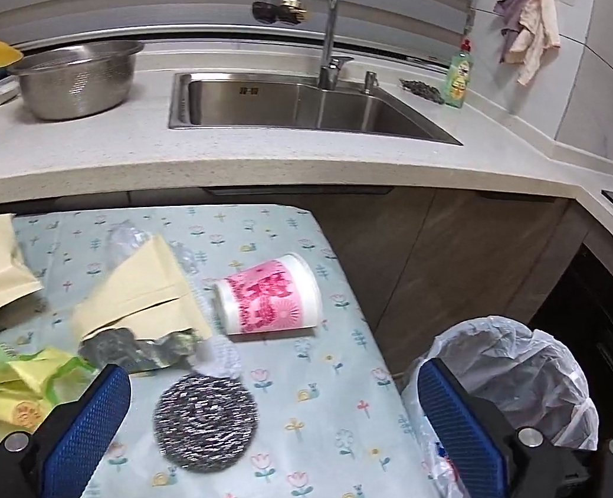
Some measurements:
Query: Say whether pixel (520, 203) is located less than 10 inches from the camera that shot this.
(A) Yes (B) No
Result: (B) No
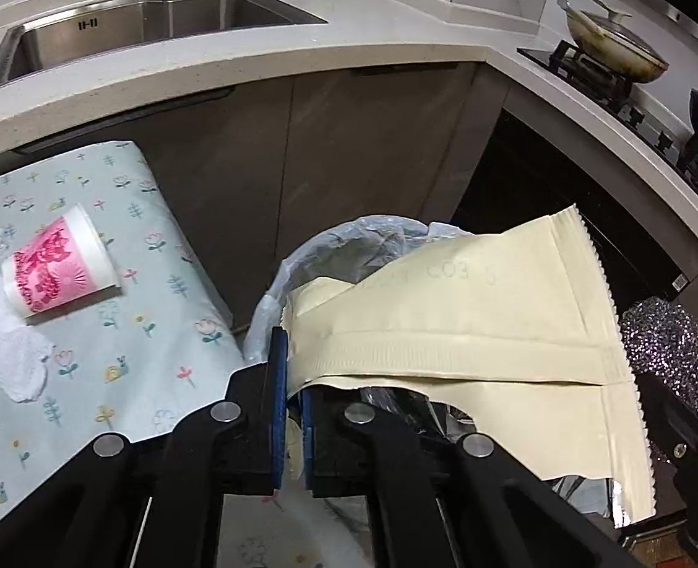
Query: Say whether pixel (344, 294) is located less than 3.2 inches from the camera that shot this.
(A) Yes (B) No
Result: (B) No
